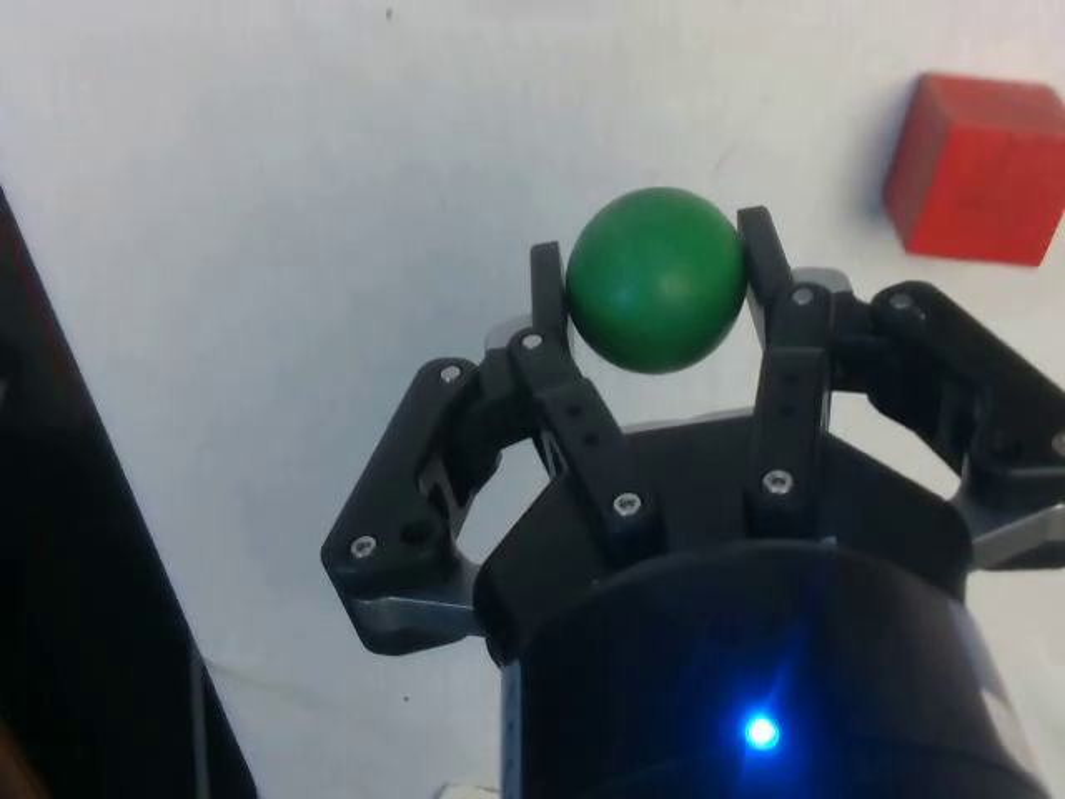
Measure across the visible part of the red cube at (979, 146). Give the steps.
Physical span ≈ 6.7 cm
Opposite edges: (967, 261), (987, 79)
Span in pixels = sqrt((987 - 967)^2 + (261 - 79)^2) = 183 px
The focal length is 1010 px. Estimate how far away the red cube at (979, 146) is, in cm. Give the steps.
Distance = focal length * physical span / span in pixels = 1010 * 6.7 / 183 = 37.0 cm
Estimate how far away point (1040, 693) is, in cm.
57.2
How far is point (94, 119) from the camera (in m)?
0.415
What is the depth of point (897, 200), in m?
0.383
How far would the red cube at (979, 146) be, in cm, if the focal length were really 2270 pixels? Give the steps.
Distance = focal length * physical span / span in pixels = 2270 * 6.7 / 183 = 83.1 cm
